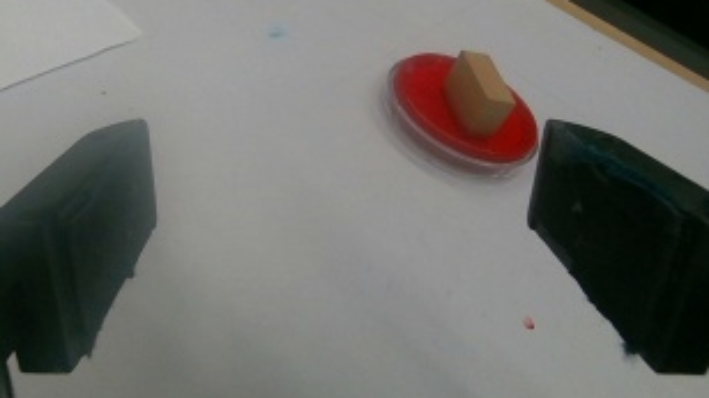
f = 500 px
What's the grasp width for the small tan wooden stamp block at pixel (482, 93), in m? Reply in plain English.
The small tan wooden stamp block at pixel (482, 93) is roughly 0.025 m across.
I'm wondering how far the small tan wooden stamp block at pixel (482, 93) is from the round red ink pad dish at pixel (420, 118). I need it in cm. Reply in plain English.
Measured point to point, the round red ink pad dish at pixel (420, 118) and the small tan wooden stamp block at pixel (482, 93) are 2.9 cm apart.
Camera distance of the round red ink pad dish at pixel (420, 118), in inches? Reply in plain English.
The estimated depth of the round red ink pad dish at pixel (420, 118) from the camera is 9.0 in.
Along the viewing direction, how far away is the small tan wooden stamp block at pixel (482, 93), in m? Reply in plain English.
The z-distance from the camera to the small tan wooden stamp block at pixel (482, 93) is 0.216 m.
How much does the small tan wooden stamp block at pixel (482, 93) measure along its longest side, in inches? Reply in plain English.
At its longest, the small tan wooden stamp block at pixel (482, 93) measures roughly 1.5 in.
